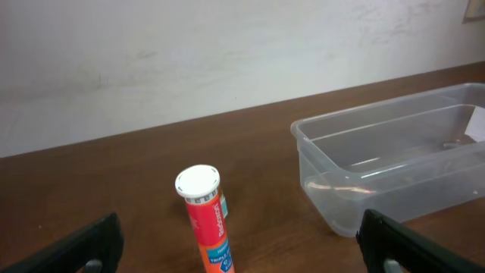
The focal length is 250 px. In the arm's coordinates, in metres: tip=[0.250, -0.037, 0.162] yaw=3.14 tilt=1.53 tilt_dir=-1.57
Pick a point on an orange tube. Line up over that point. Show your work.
Orange tube: at (206, 223)
Spot straight below the gripper: below the picture
Error right in the picture ≈ -0.035 m
Error up in the picture ≈ 0.067 m
Picture right, in the arm's axes = (cos(yaw), sin(yaw)) = (cos(3.14), sin(3.14)) = (-1.000, 0.002)
Picture up, in the arm's axes = (-sin(yaw), cos(yaw)) = (-0.002, -1.000)
Move = error right * picture right + error up * picture up = -0.035 * (-1.000, 0.002) + 0.067 * (-0.002, -1.000) = (0.035, -0.067) m
Target = tip + move = (0.250, -0.037) + (0.035, -0.067) = (0.285, -0.104) m
Length of the move = sqrt(0.035^2 + (-0.067)^2) = 0.076 m
Lined up before the move (within 0.02 m)? 0.076 >= 0.02, so no
